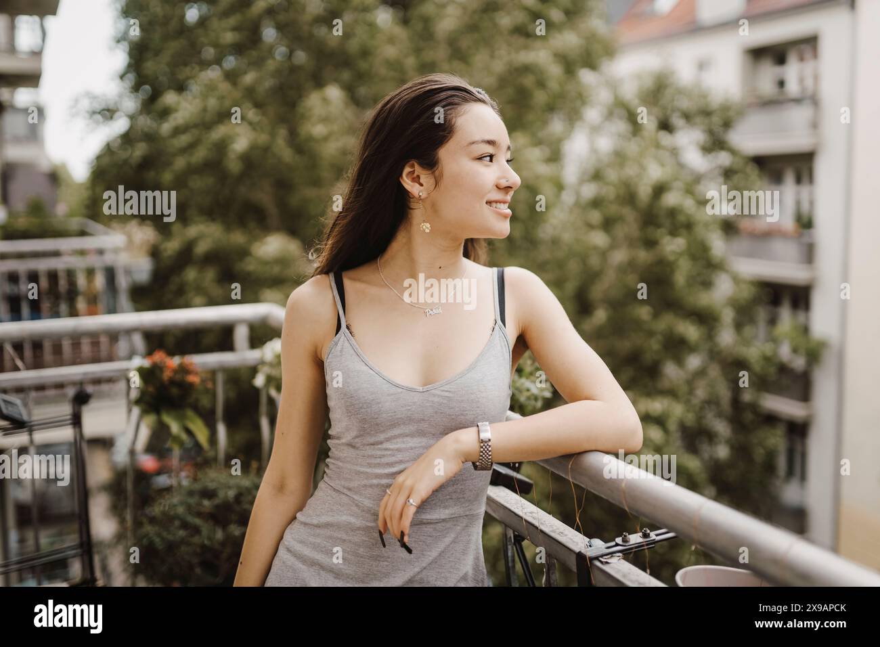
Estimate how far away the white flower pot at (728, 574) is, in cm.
115.7
